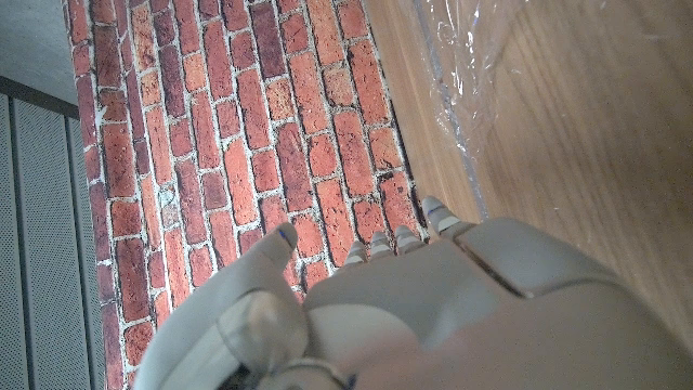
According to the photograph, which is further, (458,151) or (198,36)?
(198,36)

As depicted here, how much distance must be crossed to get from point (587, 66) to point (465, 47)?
110mm

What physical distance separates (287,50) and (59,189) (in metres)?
1.406

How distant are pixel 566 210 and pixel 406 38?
0.959 feet

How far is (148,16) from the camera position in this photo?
647 millimetres

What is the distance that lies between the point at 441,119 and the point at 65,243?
1.695 m

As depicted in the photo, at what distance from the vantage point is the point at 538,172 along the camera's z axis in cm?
15.1

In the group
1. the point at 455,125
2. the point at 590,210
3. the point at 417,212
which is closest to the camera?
the point at 590,210

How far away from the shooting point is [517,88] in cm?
15.2

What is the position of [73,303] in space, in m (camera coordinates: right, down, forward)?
(-1.252, 0.442, 1.124)

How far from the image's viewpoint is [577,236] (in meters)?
0.134

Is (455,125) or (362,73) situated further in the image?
(362,73)

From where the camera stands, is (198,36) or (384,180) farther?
(198,36)

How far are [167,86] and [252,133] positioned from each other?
0.897ft

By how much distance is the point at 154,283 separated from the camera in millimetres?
611

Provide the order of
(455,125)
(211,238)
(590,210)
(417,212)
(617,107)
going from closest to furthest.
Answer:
(617,107) → (590,210) → (455,125) → (417,212) → (211,238)

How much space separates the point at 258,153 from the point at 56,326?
1.313m

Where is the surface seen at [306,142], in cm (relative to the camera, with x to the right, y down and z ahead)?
(-7.9, -12.3, 55.2)

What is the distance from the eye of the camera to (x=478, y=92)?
194mm

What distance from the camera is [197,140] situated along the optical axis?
595 millimetres

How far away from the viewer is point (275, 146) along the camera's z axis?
0.562m

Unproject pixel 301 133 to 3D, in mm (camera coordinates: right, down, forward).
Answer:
(-92, -142, 554)

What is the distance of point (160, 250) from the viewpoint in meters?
0.617
